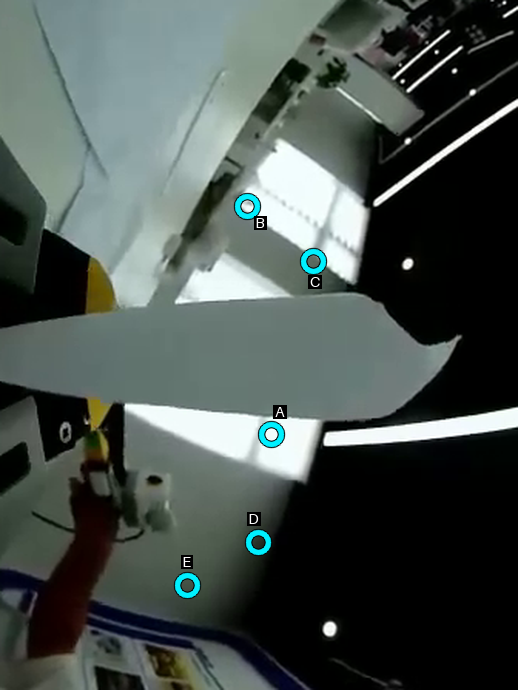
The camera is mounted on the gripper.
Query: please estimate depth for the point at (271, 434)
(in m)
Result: 2.88 metres
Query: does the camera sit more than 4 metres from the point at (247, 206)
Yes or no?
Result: no
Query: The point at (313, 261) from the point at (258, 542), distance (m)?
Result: 3.01 metres
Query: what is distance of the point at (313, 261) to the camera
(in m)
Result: 3.63 metres
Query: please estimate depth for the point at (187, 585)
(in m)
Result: 2.09 metres
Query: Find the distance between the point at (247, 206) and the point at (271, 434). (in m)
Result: 2.43 metres
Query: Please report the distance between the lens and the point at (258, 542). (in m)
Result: 2.52 metres
